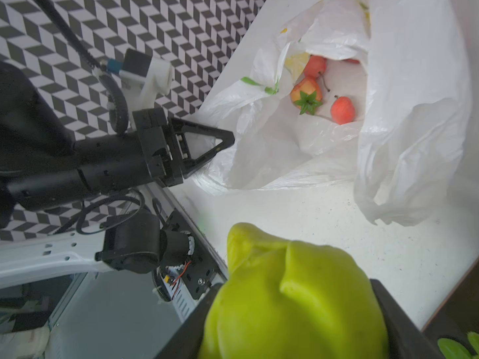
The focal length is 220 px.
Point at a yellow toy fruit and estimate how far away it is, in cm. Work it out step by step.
Location: (281, 313)
Edges: (219, 291), (372, 291)
Size in the image = 372 - 219 = 153 px
True size ≈ 4.9 cm
Depth = focal length · true size / size in the image = 220 · 4.9 / 153 = 7.0 cm
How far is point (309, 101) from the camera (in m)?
0.40
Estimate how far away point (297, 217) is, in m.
0.35
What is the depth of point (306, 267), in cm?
7.3
